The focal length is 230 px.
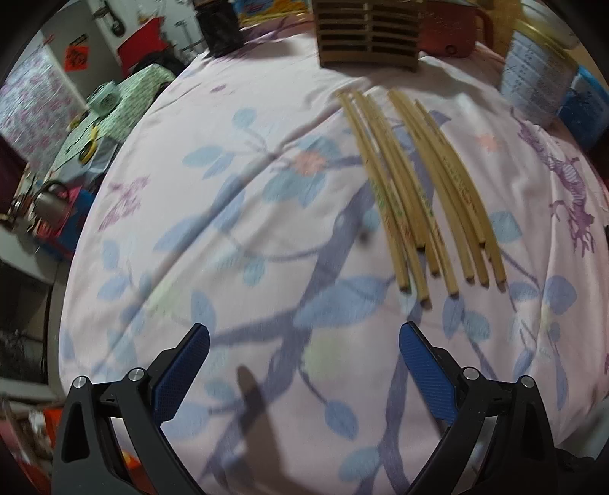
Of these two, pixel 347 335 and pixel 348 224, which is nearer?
pixel 347 335

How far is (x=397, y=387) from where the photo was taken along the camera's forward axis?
0.368 feet

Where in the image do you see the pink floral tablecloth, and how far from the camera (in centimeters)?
(236, 213), 16.4 centimeters

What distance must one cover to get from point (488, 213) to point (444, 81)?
9.26 inches

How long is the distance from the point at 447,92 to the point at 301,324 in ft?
1.068

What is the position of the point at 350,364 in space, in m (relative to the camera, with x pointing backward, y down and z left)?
(-0.121, 0.059, -0.025)

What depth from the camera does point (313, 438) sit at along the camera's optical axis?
0.105 m

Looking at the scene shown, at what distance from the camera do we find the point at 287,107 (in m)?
0.207

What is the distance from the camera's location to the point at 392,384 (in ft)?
0.372

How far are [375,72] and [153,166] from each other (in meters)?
0.297

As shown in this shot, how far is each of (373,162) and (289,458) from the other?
212 mm

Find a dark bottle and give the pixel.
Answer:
(220, 30)

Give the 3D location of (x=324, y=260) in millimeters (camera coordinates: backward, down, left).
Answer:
(-145, 1, -12)

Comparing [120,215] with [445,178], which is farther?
[120,215]

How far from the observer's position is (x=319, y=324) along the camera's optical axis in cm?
13.1

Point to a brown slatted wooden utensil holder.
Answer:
[367, 36]

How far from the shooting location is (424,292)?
0.128 metres

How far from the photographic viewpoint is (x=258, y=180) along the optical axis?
173 mm

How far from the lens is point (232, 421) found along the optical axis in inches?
4.39
